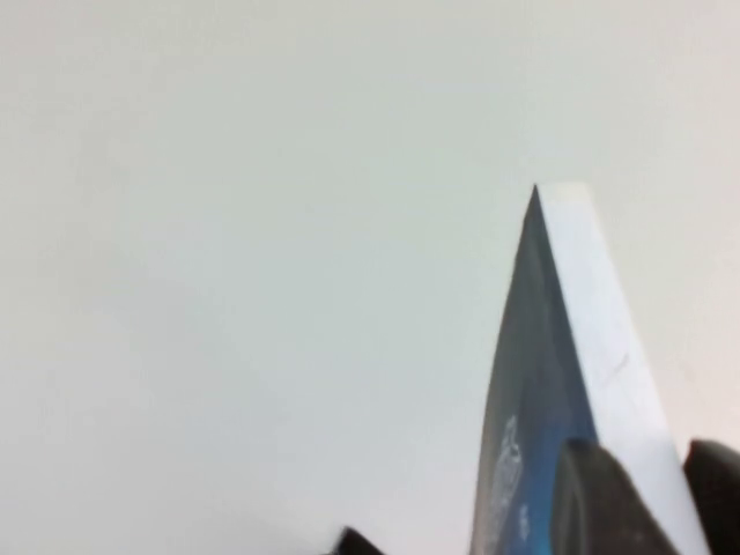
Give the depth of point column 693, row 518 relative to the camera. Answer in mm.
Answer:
109mm
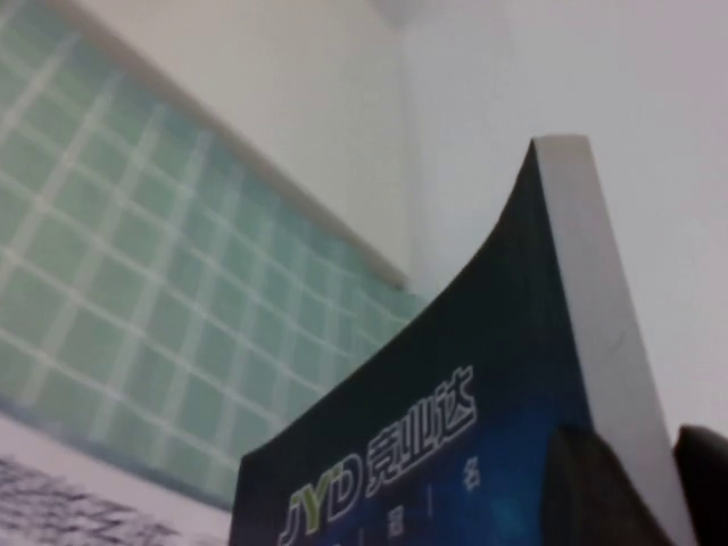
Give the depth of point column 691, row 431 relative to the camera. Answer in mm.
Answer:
108mm
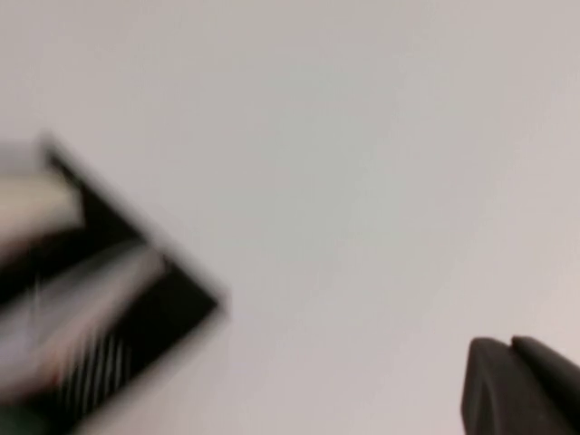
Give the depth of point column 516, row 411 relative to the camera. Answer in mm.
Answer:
82mm
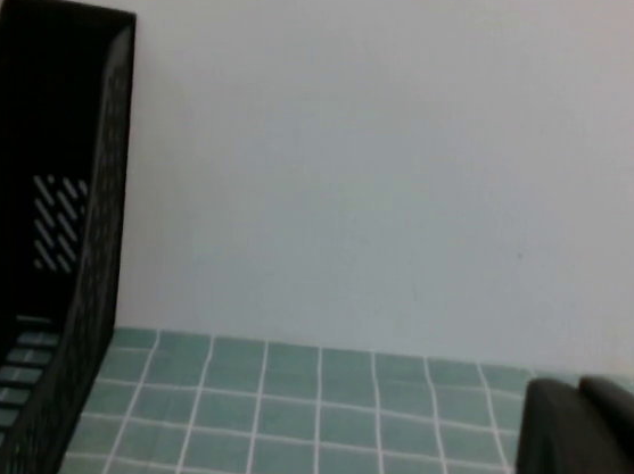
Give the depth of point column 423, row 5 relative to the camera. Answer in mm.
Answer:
464mm
